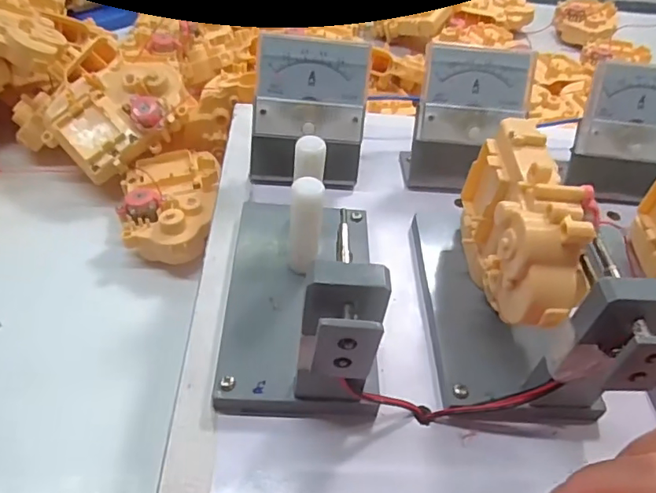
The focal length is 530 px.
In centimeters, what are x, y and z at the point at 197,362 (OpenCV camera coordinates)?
(-5.8, 5.1, 23.5)

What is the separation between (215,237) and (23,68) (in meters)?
0.227

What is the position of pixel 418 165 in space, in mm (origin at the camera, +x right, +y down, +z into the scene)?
(56, -50, 327)

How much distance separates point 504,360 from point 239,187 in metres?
0.176

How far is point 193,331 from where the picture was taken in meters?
0.246

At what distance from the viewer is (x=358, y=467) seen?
21.1 centimetres

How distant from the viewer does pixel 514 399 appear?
0.712ft

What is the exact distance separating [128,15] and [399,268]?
478 millimetres

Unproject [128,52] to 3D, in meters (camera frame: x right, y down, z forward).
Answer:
(-0.183, -0.178, 0.486)

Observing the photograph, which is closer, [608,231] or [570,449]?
[570,449]

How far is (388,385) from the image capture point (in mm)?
237

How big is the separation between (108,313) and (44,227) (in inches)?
3.66

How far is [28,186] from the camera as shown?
404mm

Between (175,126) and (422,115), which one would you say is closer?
(422,115)

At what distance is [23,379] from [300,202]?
194mm

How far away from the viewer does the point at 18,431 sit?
27.6 cm

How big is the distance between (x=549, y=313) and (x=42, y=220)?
0.340 m

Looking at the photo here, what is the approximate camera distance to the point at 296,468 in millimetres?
208

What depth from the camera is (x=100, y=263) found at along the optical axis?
356 millimetres

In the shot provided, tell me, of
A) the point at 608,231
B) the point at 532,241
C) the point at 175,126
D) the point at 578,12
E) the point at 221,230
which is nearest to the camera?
the point at 532,241

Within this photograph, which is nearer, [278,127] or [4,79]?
[278,127]

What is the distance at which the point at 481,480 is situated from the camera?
0.211 metres

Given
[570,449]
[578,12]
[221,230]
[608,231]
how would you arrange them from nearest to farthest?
[570,449]
[221,230]
[608,231]
[578,12]
